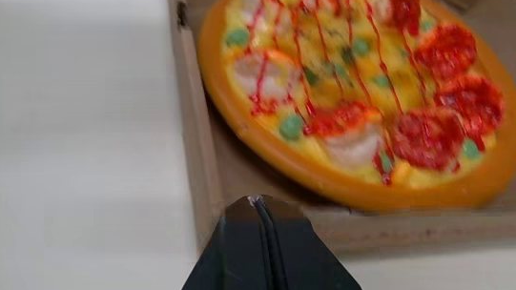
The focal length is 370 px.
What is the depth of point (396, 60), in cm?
19.9
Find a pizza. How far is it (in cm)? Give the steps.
Position in the image: (374, 89)
Opposite edges: (216, 54), (505, 105)
Size in pixels = sqrt((505 - 216)**2 + (105 - 54)**2) = 293 px
Physical size ~ 14.5 cm
Depth = focal length * physical size / size in pixels = 370 * 14.5 / 293 = 18.3 cm
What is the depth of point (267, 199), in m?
0.091
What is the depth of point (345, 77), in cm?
18.8
